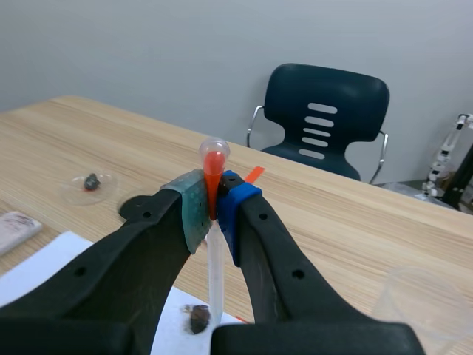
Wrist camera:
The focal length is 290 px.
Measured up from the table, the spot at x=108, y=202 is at 0.000 metres.
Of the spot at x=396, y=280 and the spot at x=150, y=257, the spot at x=150, y=257 is higher.
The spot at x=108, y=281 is 0.271 metres above the table.
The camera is 0.329 metres above the table.
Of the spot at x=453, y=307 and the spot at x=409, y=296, the spot at x=453, y=307 is higher.
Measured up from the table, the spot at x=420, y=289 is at 0.078 metres.
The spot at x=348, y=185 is 0.000 metres above the table.
